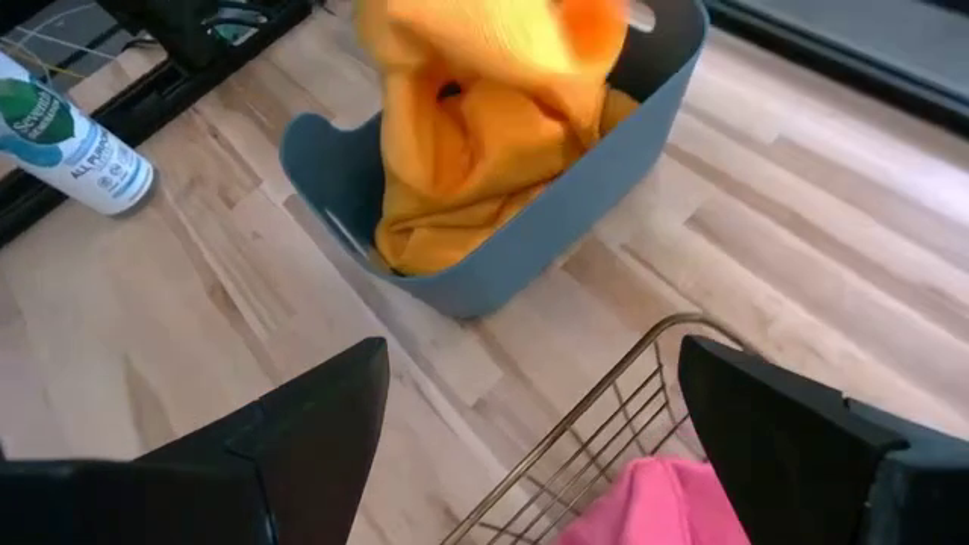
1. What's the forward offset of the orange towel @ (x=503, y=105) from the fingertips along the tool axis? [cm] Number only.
24.2
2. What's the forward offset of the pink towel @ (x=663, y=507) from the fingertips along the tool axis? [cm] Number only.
11.8
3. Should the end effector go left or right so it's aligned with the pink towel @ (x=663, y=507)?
right
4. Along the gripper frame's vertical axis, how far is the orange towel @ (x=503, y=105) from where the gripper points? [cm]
up 4.6
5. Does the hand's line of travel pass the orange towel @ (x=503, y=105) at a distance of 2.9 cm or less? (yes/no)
No.
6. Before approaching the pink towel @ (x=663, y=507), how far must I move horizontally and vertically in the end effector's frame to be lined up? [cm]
right 8.5; down 16.6
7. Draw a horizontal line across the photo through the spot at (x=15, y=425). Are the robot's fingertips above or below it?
Above.
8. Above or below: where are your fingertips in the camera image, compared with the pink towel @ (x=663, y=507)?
Above.
